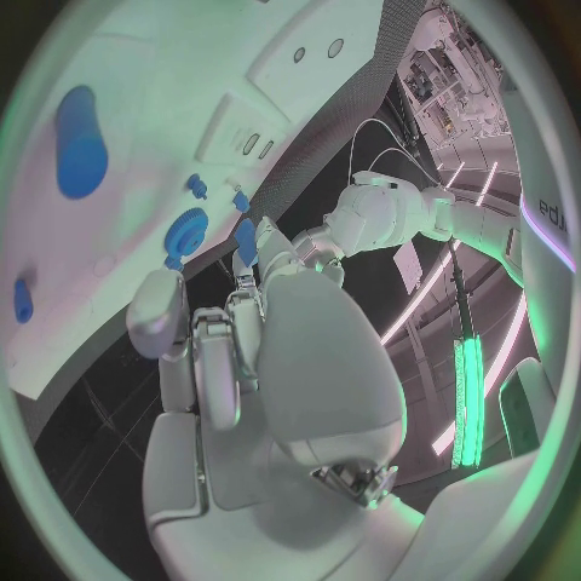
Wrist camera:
From where this photo was taken, how far away is the spot at pixel 173,161?
1. 0.226 m
2. 0.354 m
3. 0.091 m
4. 0.144 m
=> 3.
Guess how far the gear @ 185,231 is from the lens.
1. 0.257 m
2. 0.159 m
=> 2.
What is the depth value of the spot at pixel 179,233?
1. 0.152 m
2. 0.284 m
3. 0.081 m
4. 0.532 m
=> 1.
How much larger is the depth of the spot at pixel 370,131 than that of the spot at pixel 162,185?
1. 0.674 m
2. 0.430 m
=> 2.
From this vantage point, how far off is the spot at pixel 303,156?
1. 0.102 m
2. 0.181 m
3. 0.321 m
=> 3.
please estimate depth for the spot at pixel 299,241
1. 0.245 m
2. 0.098 m
3. 0.387 m
4. 0.154 m
=> 1.
Estimate the camera's range to the spot at pixel 217,289.
1. 0.443 m
2. 0.886 m
3. 0.221 m
=> 2.
